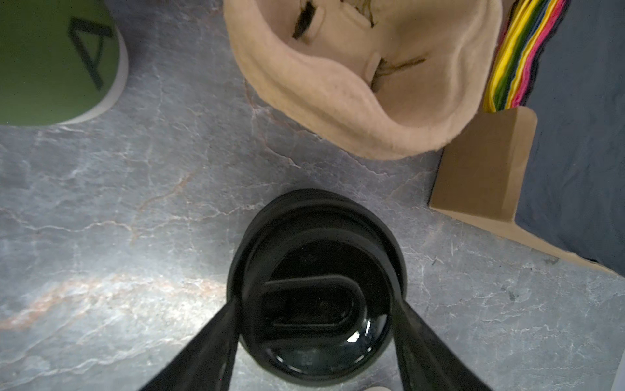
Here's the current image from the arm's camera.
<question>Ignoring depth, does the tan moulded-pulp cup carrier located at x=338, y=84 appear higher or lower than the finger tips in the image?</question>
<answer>The tan moulded-pulp cup carrier located at x=338, y=84 is higher in the image.</answer>
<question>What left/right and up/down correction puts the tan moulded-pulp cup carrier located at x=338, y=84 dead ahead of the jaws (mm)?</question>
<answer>Right 8 millimetres, up 84 millimetres.</answer>
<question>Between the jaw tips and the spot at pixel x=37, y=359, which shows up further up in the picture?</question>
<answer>In the picture, the jaw tips appear further up.</answer>
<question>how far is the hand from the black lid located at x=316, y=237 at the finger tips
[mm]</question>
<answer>Approx. 32 millimetres.</answer>
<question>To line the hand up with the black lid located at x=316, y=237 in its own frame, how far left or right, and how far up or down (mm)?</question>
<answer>Right 1 millimetre, up 31 millimetres.</answer>
